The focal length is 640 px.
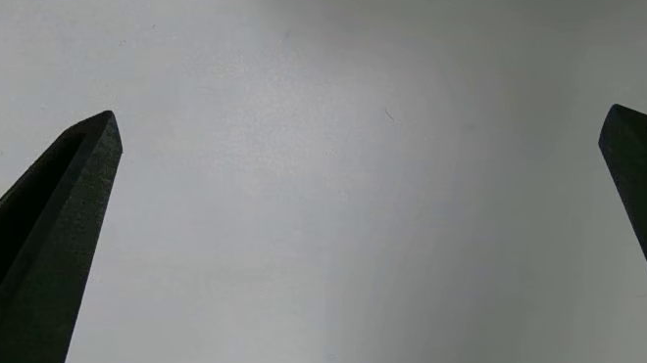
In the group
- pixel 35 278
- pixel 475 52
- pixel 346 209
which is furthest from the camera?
pixel 346 209

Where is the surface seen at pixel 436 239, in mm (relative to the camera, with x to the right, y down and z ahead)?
(42, 21, 240)

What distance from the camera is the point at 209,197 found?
23.9 centimetres

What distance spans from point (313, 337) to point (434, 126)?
0.097 m

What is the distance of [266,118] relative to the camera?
0.228 m

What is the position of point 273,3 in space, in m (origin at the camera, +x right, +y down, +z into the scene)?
(-0.017, -0.061, 0.214)

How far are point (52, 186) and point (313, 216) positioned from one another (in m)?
0.145

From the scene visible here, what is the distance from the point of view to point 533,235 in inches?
9.37

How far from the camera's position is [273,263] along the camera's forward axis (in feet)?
0.808

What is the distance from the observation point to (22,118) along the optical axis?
23.2cm

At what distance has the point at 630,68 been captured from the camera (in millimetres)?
216

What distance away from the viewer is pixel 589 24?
212 mm

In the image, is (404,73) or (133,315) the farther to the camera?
(133,315)

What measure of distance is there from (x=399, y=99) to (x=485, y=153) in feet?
0.120

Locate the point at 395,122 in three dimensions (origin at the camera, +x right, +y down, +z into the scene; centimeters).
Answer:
(2.5, -2.1, 22.6)

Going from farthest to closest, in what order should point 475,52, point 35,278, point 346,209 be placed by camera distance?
point 346,209 → point 475,52 → point 35,278

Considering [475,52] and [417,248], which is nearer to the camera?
[475,52]

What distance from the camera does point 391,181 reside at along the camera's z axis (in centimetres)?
23.4

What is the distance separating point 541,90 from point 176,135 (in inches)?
5.11

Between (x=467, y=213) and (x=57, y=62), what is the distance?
158 millimetres

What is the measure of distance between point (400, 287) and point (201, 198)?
83mm

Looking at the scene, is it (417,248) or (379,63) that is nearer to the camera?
(379,63)

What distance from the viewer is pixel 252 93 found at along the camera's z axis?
8.86 inches
